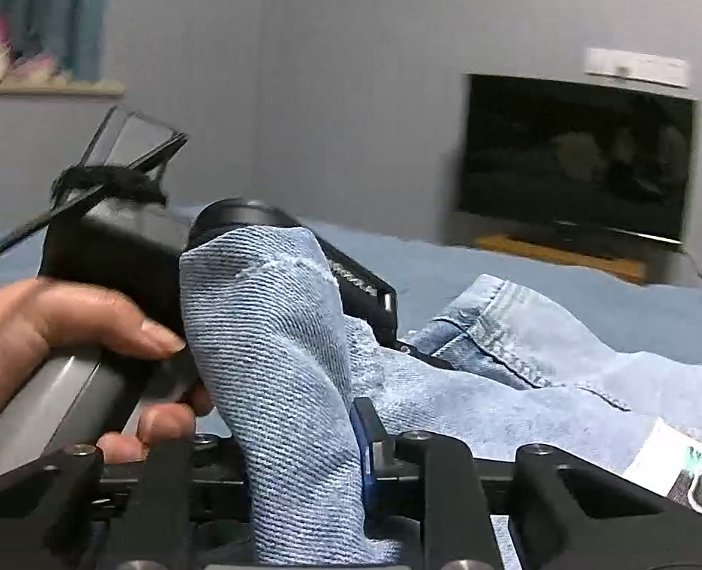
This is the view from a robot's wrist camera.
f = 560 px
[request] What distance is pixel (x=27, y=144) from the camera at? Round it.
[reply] 171 cm
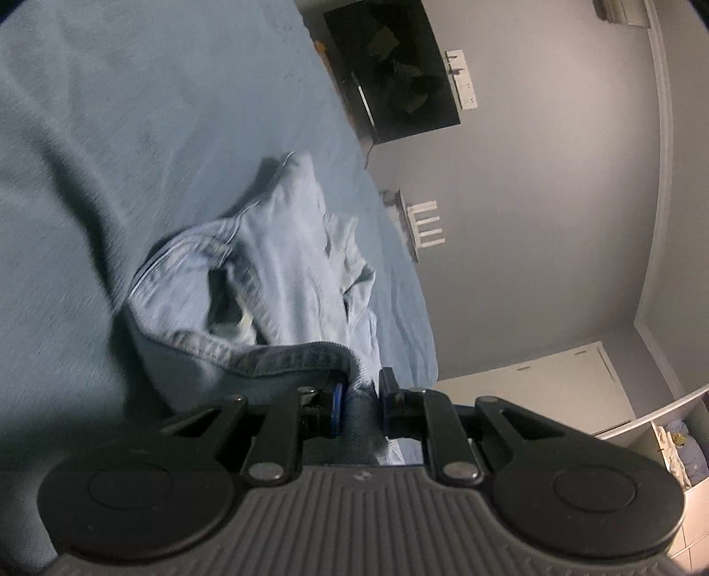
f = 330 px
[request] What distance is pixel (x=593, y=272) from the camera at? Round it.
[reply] 214 cm
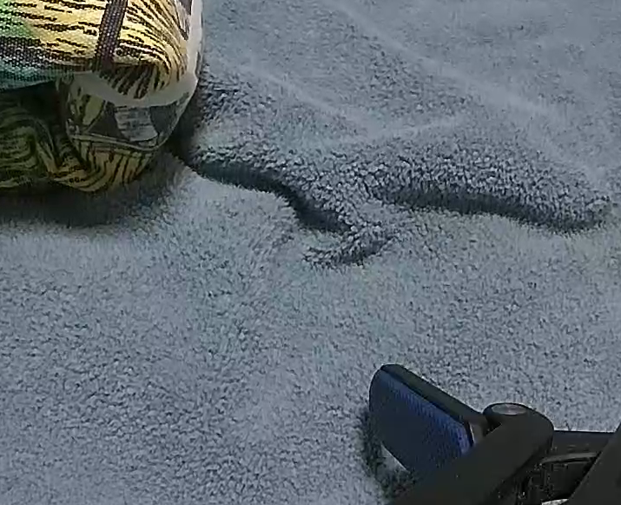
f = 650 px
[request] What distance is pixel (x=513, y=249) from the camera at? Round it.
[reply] 22 cm
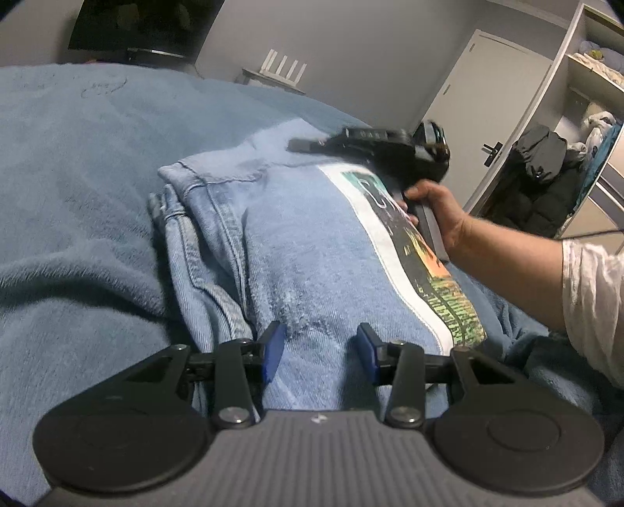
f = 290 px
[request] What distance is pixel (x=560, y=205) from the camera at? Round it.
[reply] 126 cm
